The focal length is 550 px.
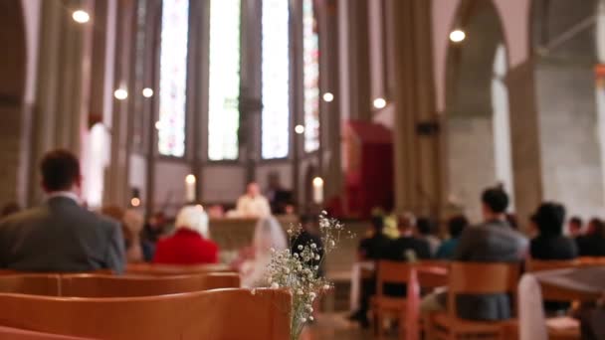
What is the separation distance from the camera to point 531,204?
23.5ft

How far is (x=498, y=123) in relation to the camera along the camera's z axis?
36.2 feet

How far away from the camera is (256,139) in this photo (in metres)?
21.9

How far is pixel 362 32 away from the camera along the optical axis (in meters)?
15.0

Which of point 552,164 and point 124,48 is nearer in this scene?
point 552,164

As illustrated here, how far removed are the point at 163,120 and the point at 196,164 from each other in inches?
81.5

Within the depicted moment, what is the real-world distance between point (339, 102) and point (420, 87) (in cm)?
673

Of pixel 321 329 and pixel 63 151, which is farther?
pixel 321 329

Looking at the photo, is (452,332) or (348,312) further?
(348,312)

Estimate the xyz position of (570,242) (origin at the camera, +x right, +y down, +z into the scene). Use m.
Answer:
(1.80, 0.48, 3.70)

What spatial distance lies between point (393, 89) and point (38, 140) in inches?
254

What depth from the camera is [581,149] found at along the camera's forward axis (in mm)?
7152

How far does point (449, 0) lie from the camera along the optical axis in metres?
9.81

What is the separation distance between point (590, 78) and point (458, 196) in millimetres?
3106

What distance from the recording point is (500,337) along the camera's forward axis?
2.96 metres

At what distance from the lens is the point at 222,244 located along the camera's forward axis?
806 centimetres

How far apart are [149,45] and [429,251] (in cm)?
1713

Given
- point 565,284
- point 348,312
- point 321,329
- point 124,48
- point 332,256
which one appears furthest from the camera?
point 124,48

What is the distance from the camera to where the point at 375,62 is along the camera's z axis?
14.1 meters

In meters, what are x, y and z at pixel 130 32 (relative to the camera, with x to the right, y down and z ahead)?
(-5.55, -4.46, 17.84)

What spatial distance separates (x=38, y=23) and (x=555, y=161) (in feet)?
25.2

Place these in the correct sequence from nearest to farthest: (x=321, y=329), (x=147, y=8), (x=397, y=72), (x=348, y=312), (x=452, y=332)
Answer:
(x=452, y=332) < (x=321, y=329) < (x=348, y=312) < (x=397, y=72) < (x=147, y=8)

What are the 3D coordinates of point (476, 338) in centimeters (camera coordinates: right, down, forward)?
(126, 123, 402)
